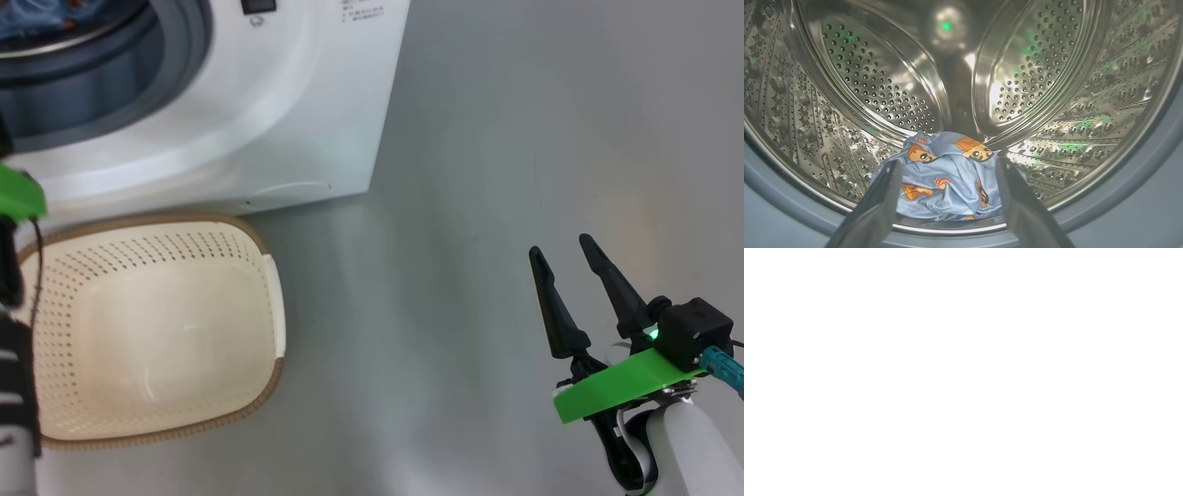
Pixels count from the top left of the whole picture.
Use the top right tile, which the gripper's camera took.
1. What distance is the spot at (966, 112) from the camera at, in centimeters? No need to be exact. Digits only.
48
2. What distance is the steel drum near (874, 75) from the camera at, in centimeters? No need to be exact. Digits only.
45
3. What distance is the spot at (767, 237) from the camera at, in centimeters? No need to be exact. Digits only.
14
4. What distance is the spot at (1167, 102) from the camera at, in centimeters? No need to be exact. Digits only.
16
5. What distance is the spot at (914, 239) from the camera at, in centimeters? No need to be exact. Digits only.
22
6. What distance is the spot at (814, 11) from the camera at, in centimeters? No need to be exact. Digits only.
37
7. What depth does the camera see the spot at (838, 116) at, in centimeters? No need to be exact. Digits only.
42
8. So how far away from us is the spot at (881, 111) in this picture, in centimeters? No need to be exact. Digits only.
49
